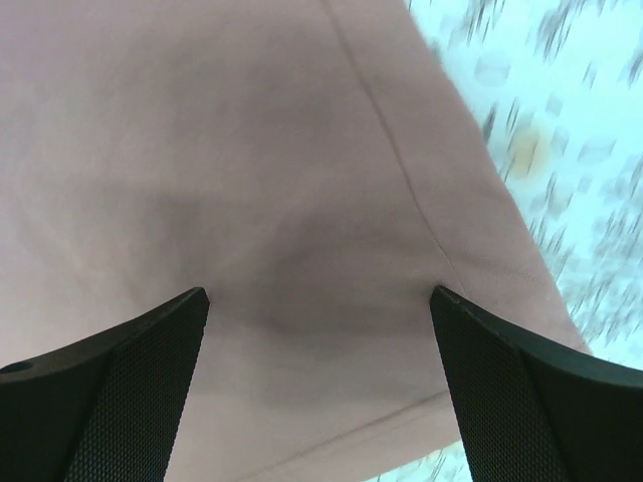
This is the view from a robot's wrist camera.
From this vantage point, how far off is the spot at pixel (268, 173), in mm? No need to be exact. Answer: approx. 133 mm
Given the spot at pixel (130, 242) and the spot at pixel (294, 460), return the one closer to the camera. Answer: the spot at pixel (130, 242)
Say the depth of the spot at pixel (348, 337). In mm, please. No need to be exact. Answer: approx. 155 mm
From this vantage point, how far off is the spot at pixel (427, 320), in mm? No need to be exact. Answer: approx. 150 mm
